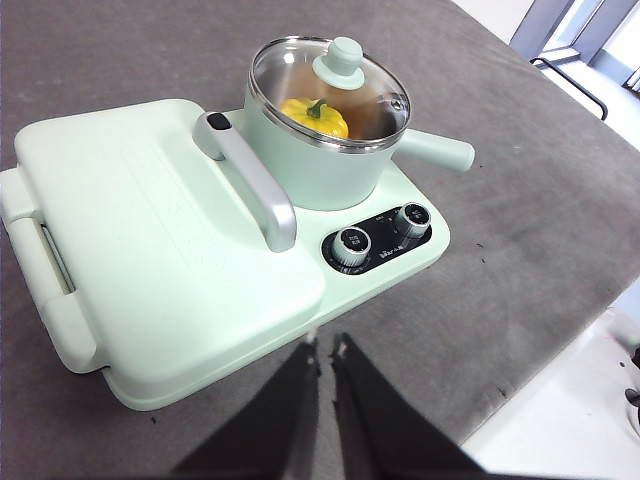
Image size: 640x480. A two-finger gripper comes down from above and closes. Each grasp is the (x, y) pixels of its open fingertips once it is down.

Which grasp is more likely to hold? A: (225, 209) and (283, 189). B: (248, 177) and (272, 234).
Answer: A

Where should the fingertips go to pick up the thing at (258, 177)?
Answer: [[224, 212], [293, 197]]

